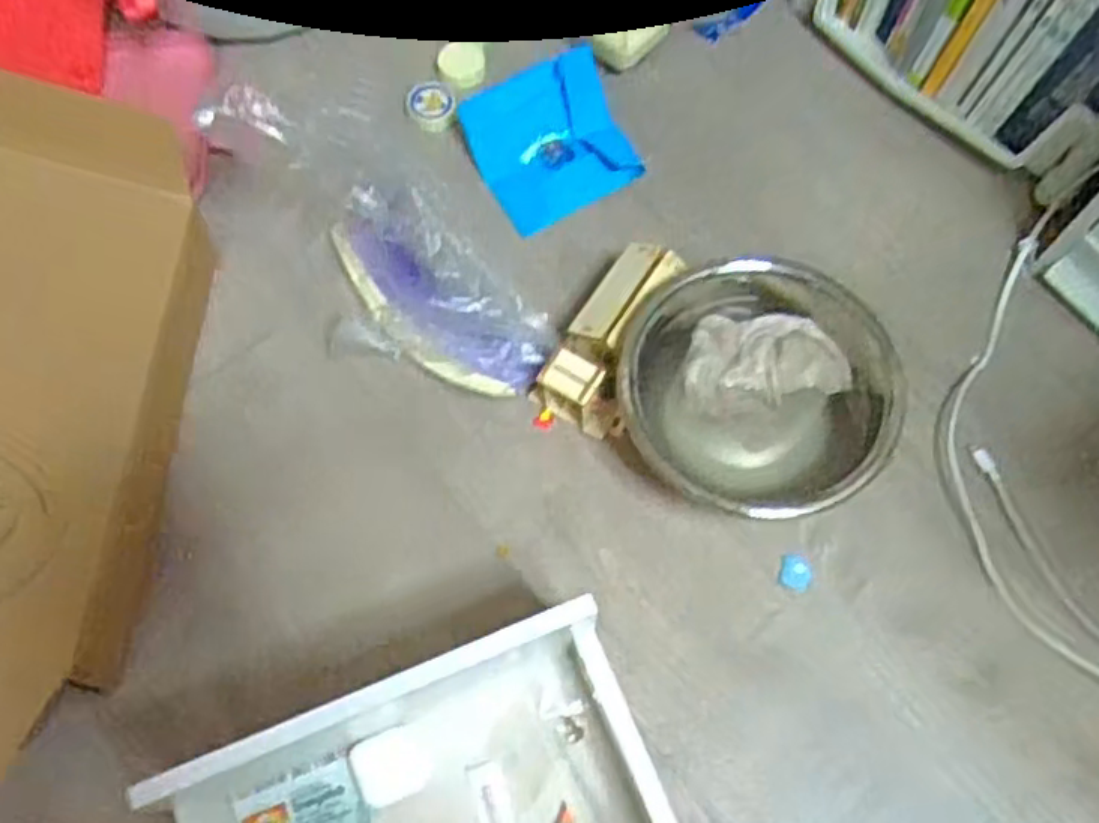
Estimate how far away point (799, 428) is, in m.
0.650
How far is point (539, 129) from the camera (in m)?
0.807
